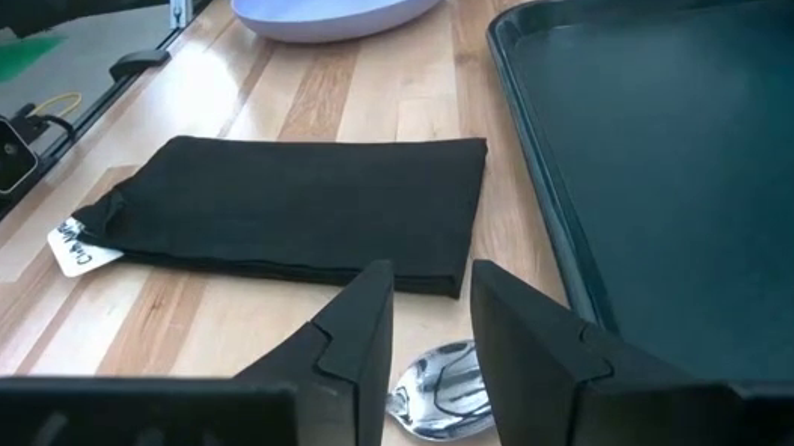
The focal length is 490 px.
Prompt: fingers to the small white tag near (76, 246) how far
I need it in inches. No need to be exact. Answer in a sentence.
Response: Distance from the claw tips to the small white tag near (76, 246) is estimated at 10 in.

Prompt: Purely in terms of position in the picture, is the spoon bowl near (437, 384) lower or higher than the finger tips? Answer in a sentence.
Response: In the picture, the spoon bowl near (437, 384) appears lower than the finger tips.

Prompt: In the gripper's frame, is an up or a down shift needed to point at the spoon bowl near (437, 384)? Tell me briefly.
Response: Shift down.

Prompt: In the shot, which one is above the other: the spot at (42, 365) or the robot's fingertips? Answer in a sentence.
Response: In the shot, the robot's fingertips are above the spot at (42, 365).

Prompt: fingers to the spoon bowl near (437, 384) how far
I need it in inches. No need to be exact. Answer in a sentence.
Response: Distance from the claw tips to the spoon bowl near (437, 384) is estimated at 4 in.

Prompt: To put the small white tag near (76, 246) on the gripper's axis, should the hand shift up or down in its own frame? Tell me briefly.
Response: Move the gripper down.

